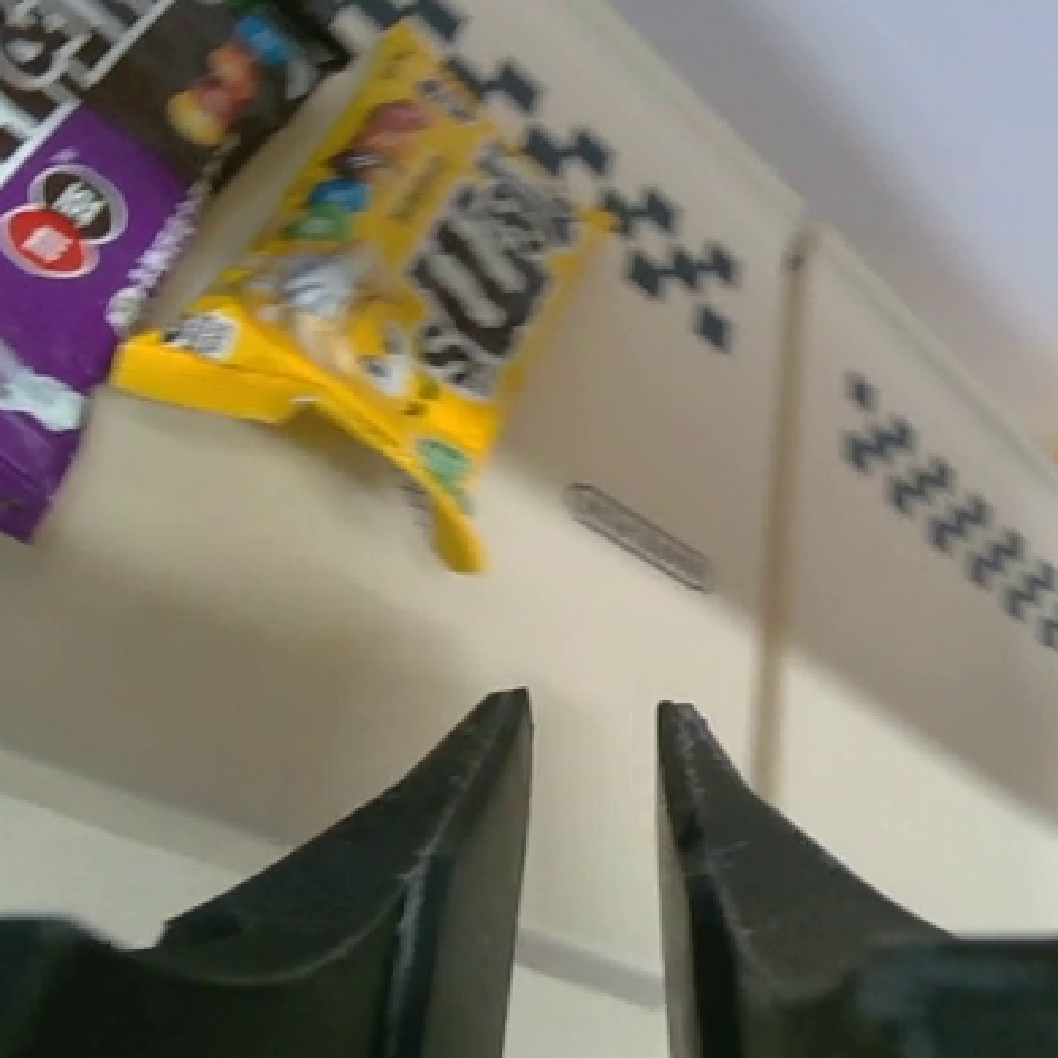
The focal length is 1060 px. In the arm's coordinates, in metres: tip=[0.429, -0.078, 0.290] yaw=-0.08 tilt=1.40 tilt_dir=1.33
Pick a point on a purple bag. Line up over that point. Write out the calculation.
Purple bag: pixel (9, 104)
Going straight down, the gripper lands at: (449, 771)
Error right in the image ≈ -0.088 m
Error up in the image ≈ 0.068 m
Image right, in the arm's axes = (cos(yaw), sin(yaw)) = (cos(-0.08), sin(-0.08)) = (0.997, -0.080)
Image up, in the arm's axes = (-sin(yaw), cos(yaw)) = (0.080, 0.997)
Move = error right · image right + error up · image up = -0.088 · (0.997, -0.080) + 0.068 · (0.080, 0.997) = (-0.082, 0.075) m
Goal = tip + move = (0.429, -0.078) + (-0.082, 0.075) = (0.347, -0.003) m
Length of the move = √((-0.082)² + 0.075²) = 0.111 m
Lined up to begin with (within 0.02 m)? 0.111 ≥ 0.02, so no
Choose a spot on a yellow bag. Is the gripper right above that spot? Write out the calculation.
Yellow bag: pixel (394, 305)
Going straight down, the gripper lands at: (449, 771)
Error right in the image ≈ -0.032 m
Error up in the image ≈ 0.063 m
Image right, in the arm's axes = (cos(yaw), sin(yaw)) = (cos(-0.08), sin(-0.08)) = (0.997, -0.080)
Image up, in the arm's axes = (-sin(yaw), cos(yaw)) = (0.080, 0.997)
Move = error right · image right + error up · image up = -0.032 · (0.997, -0.080) + 0.063 · (0.080, 0.997) = (-0.027, 0.065) m
Goal = tip + move = (0.429, -0.078) + (-0.027, 0.065) = (0.402, -0.013) m
Length of the move = √((-0.027)² + 0.065²) = 0.070 m
Lined up (within 0.02 m)? 0.070 ≥ 0.02, so no
